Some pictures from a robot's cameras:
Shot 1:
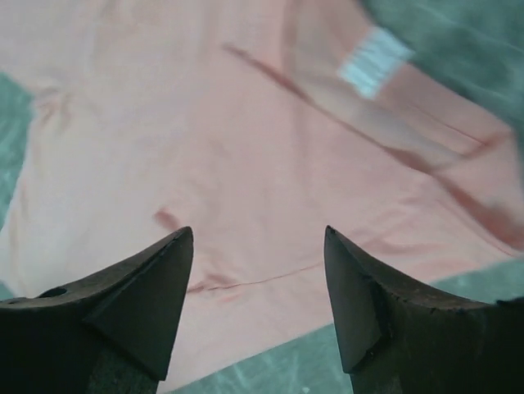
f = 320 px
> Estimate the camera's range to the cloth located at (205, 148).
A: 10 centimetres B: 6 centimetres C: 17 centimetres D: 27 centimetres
D: 27 centimetres
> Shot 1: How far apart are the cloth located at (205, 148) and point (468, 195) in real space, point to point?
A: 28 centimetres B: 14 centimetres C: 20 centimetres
C: 20 centimetres
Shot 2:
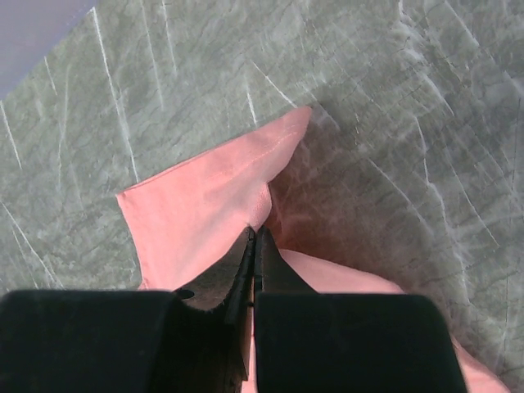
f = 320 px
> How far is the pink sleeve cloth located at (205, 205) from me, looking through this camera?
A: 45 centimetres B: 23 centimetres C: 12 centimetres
B: 23 centimetres
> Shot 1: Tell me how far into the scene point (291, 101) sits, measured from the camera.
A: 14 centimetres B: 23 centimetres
B: 23 centimetres
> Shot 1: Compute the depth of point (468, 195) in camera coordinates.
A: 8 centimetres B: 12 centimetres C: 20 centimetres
C: 20 centimetres
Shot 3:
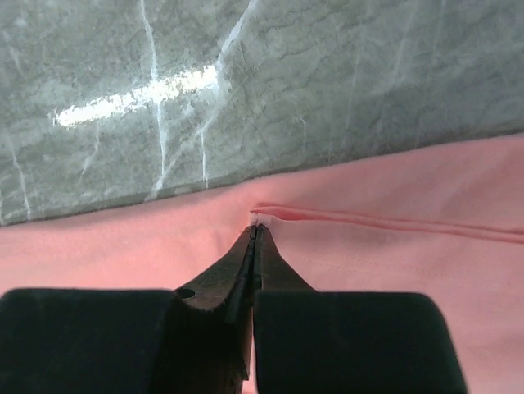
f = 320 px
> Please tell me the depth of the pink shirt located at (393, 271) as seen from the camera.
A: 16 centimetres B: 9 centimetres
A: 16 centimetres
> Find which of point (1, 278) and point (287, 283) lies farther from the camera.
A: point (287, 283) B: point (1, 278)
B: point (1, 278)
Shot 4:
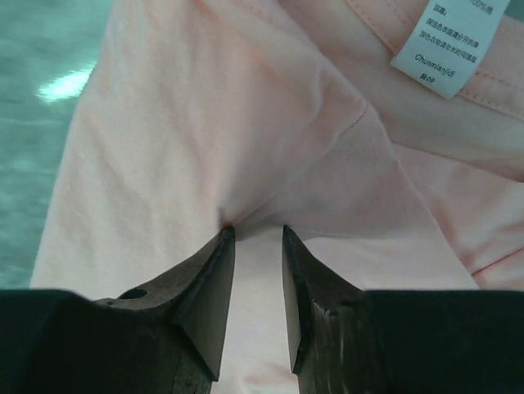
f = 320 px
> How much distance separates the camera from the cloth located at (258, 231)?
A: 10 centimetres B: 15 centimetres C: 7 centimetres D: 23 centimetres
B: 15 centimetres
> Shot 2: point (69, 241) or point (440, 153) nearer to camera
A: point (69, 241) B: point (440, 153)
B: point (440, 153)
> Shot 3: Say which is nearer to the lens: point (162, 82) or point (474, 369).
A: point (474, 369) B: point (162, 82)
B: point (162, 82)
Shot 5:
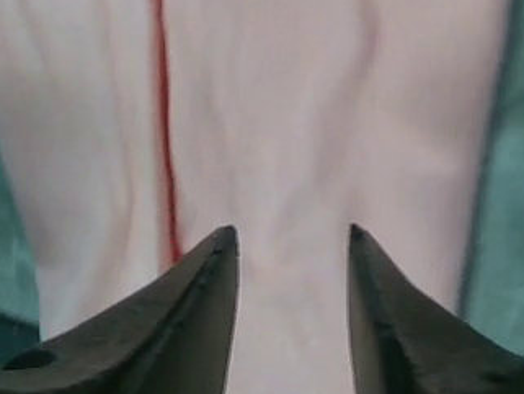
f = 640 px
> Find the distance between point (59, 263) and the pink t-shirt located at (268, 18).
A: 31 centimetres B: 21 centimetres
B: 21 centimetres
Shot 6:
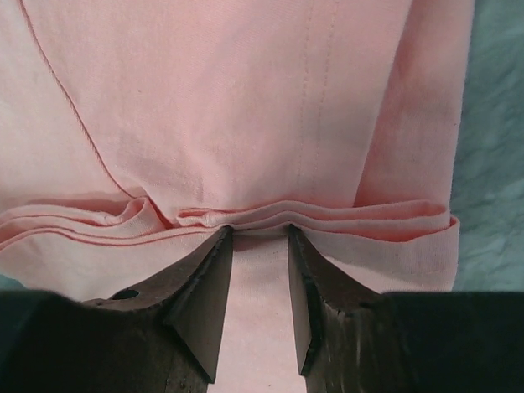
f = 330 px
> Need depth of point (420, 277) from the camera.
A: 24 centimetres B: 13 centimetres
B: 13 centimetres
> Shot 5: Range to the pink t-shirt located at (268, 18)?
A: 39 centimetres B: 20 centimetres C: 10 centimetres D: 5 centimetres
B: 20 centimetres
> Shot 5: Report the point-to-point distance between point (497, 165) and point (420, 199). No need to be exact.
3 centimetres
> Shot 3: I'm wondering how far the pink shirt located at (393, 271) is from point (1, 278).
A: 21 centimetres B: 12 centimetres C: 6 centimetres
A: 21 centimetres
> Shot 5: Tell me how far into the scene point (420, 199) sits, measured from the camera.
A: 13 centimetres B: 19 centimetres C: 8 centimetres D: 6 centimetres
B: 19 centimetres
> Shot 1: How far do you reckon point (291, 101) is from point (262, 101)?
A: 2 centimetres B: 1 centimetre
A: 2 centimetres
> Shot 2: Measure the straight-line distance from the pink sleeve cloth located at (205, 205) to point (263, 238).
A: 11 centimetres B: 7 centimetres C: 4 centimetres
A: 11 centimetres
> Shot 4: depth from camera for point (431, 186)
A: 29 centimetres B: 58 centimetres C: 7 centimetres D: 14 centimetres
D: 14 centimetres
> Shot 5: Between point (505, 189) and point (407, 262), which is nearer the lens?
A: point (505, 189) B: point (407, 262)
A: point (505, 189)
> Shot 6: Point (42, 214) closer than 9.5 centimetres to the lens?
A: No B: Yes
A: No
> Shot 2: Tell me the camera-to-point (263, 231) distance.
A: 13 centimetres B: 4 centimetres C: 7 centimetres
A: 13 centimetres
